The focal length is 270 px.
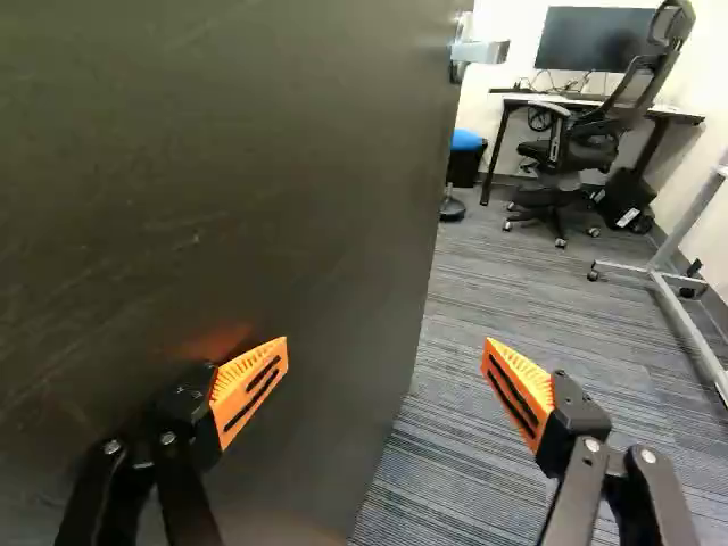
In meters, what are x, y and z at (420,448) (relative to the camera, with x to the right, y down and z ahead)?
(0.153, 0.541, 0.889)

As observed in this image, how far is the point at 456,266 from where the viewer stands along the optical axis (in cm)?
167.1

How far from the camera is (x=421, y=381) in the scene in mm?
1073

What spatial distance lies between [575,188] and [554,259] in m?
0.547

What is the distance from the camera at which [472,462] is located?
85.7 cm

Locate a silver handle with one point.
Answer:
(482, 52)

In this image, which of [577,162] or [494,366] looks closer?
[494,366]

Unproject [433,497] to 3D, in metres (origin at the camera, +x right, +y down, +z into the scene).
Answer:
(0.177, 0.625, 0.787)

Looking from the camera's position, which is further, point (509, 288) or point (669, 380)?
point (509, 288)

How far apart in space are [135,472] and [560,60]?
280.0 centimetres

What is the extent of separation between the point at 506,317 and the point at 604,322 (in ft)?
1.546

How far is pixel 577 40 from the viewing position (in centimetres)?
176.6

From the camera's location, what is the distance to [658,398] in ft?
3.306

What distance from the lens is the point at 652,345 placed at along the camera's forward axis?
1204 mm

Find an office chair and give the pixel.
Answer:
(569, 142)

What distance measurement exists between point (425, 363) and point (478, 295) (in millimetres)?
551

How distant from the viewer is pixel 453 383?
3.497ft

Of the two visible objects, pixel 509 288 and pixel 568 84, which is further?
pixel 568 84

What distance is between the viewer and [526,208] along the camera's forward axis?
227.5cm
